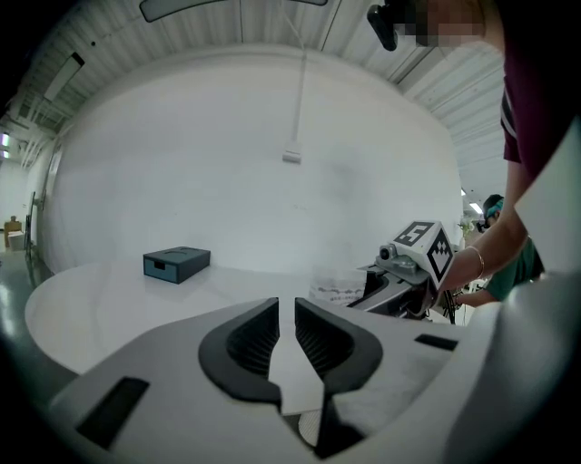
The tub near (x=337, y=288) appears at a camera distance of 15.0 centimeters.
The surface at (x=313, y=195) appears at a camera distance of 63.7 centimeters.
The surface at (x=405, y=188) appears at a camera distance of 73.4 centimeters.
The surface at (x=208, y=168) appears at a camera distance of 56.3 centimeters.
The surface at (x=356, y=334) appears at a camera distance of 4.9 centimeters.
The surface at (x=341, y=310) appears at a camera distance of 7.7 centimeters.
